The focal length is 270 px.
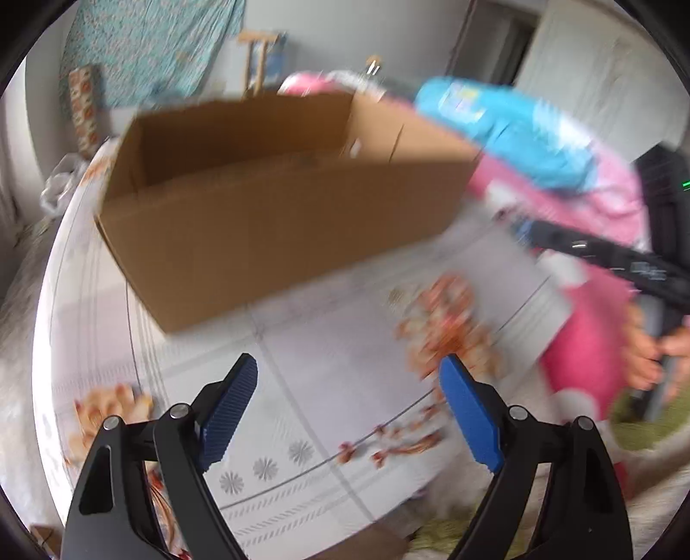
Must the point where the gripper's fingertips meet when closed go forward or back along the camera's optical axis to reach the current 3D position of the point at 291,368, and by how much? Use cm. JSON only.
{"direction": "forward", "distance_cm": 4.1}

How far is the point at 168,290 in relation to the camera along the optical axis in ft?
0.43

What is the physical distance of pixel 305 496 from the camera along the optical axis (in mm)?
121

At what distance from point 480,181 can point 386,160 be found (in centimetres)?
31.2

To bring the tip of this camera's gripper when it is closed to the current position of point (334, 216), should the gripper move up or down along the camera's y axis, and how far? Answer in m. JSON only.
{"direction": "up", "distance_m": 0.083}

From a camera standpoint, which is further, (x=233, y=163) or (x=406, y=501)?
(x=233, y=163)

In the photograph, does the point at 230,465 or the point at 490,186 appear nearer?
the point at 230,465

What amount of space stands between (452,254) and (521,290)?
0.09 m

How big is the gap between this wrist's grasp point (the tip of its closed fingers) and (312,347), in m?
0.06

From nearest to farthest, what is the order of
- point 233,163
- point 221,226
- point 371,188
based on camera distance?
point 221,226
point 371,188
point 233,163

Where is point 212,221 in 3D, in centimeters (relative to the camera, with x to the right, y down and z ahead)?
(-6.6, -3.4, 11.7)

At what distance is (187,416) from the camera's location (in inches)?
2.53

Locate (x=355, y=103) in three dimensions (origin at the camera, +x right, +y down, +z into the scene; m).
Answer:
(0.015, -0.264, 0.306)

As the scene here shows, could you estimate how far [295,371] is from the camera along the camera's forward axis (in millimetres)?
171

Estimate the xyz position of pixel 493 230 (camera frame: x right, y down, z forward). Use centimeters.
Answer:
(19.2, -7.9, 30.0)

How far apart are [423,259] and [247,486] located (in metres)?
0.25

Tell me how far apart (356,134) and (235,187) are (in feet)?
0.96

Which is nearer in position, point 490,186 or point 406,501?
point 406,501

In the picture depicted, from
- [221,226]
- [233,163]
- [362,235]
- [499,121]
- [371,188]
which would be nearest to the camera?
[221,226]

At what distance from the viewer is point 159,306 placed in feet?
0.44

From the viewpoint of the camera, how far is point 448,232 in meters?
0.30

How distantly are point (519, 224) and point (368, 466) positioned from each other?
0.37m

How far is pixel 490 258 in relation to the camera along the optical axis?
27.7cm

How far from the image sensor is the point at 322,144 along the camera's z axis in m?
0.34

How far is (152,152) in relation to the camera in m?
0.21

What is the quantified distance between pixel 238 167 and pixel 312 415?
299 mm

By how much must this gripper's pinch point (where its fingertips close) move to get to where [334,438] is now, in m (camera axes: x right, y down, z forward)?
(-0.007, 0.058, 0.017)
